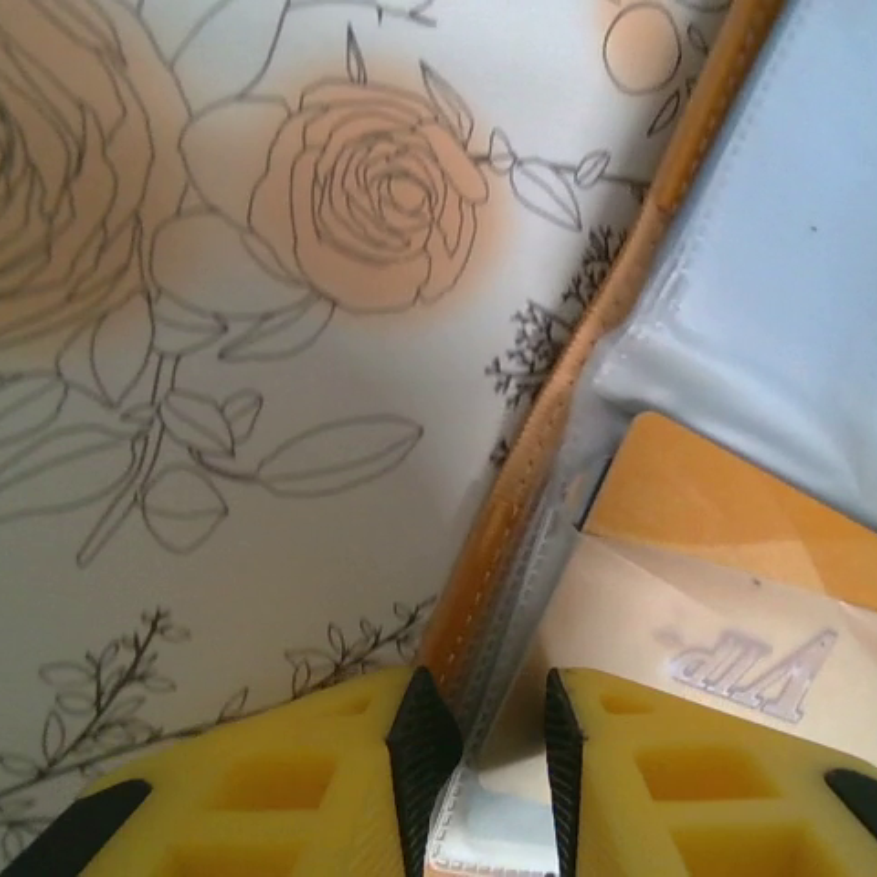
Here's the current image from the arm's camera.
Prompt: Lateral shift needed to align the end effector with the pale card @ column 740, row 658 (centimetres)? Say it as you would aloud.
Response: Right by four centimetres

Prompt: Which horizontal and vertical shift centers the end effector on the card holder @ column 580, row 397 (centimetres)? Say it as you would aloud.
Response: Right by one centimetre, up by three centimetres

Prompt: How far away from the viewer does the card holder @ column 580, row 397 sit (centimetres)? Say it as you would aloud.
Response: Ten centimetres

